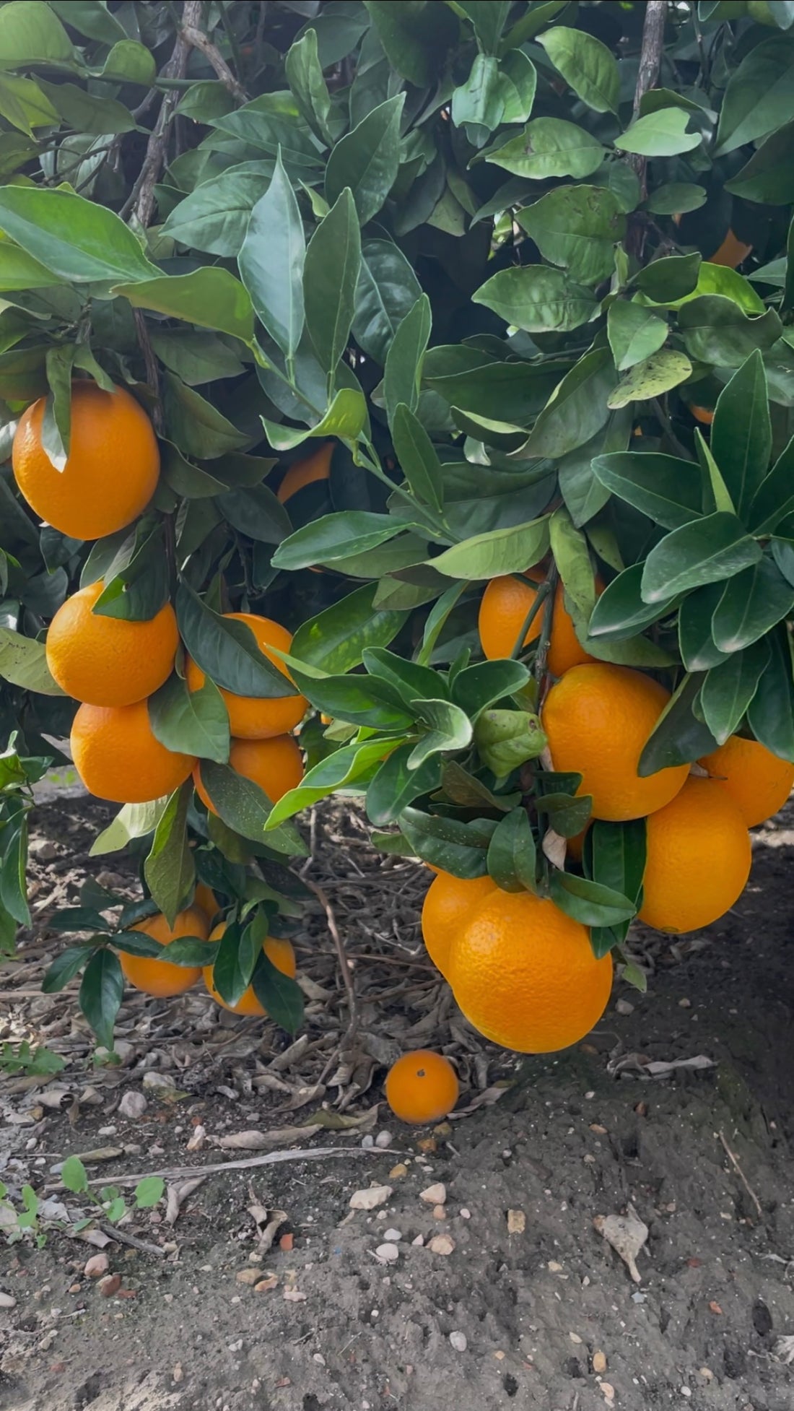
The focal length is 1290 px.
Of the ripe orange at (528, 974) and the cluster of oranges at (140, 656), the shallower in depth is the ripe orange.
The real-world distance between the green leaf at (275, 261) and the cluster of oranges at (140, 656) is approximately 24.5 centimeters.
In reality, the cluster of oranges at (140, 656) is 12.8 centimeters wide.
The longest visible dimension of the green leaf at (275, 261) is 9.1 centimeters.
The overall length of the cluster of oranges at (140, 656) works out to 36.4 centimeters.
